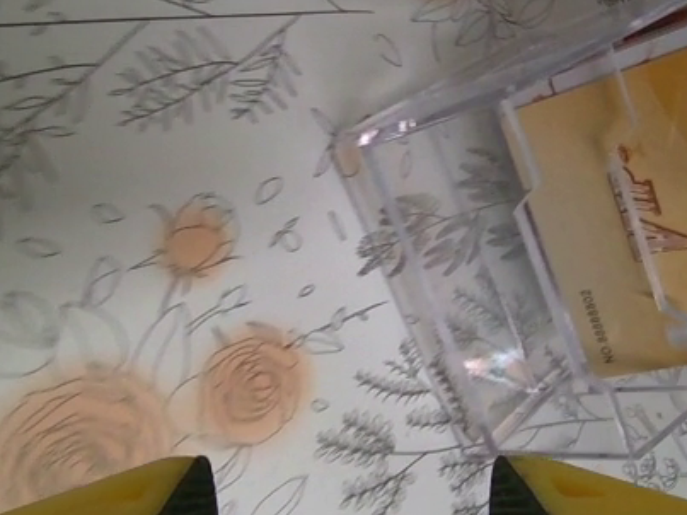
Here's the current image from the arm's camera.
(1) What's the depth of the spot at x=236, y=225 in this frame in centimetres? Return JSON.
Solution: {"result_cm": 16.0}
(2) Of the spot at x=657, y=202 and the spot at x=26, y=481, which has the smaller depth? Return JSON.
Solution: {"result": "spot at x=26, y=481"}
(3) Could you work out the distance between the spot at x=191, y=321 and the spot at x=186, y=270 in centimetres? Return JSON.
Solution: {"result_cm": 1.2}
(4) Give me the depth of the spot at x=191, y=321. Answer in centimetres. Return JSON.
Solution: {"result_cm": 15.4}
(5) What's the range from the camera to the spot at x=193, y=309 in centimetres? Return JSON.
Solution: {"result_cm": 15.4}
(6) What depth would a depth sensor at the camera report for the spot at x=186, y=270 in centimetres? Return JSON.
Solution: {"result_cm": 15.3}
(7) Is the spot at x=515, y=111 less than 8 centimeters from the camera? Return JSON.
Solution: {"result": false}
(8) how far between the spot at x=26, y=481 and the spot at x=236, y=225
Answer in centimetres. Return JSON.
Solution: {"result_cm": 7.0}
